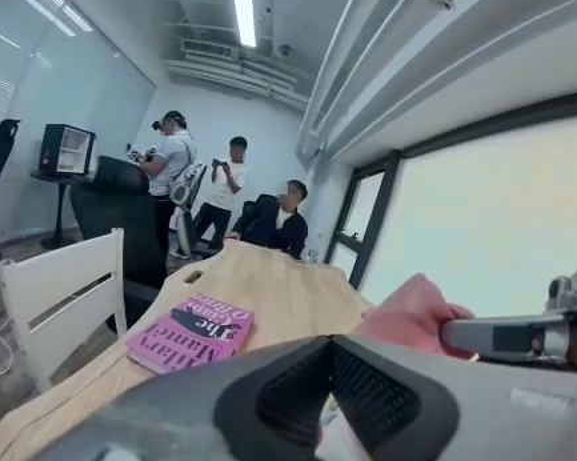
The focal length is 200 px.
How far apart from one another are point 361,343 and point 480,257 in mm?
945

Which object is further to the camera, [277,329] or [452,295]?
[452,295]

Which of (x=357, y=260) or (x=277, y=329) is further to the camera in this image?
(x=357, y=260)

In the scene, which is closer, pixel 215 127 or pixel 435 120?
pixel 435 120

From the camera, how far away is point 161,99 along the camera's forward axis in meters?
3.04

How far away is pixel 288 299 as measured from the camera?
0.68 meters

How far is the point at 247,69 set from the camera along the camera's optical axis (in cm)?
271.0

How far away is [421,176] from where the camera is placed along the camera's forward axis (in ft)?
3.84

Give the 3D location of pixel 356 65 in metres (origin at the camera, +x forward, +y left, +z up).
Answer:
(0.992, -0.380, 1.029)

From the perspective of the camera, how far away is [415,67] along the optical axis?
793mm

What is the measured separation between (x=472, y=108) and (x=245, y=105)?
3412 millimetres

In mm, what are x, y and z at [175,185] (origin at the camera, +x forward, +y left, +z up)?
(1536, 914, 354)

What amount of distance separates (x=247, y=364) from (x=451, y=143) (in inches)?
55.39

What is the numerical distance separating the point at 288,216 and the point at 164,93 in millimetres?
3499

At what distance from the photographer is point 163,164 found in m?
1.43

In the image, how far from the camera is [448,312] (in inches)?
5.29

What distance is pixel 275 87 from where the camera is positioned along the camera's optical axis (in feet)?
9.14

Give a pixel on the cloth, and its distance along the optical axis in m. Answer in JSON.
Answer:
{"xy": [415, 313], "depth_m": 0.145}
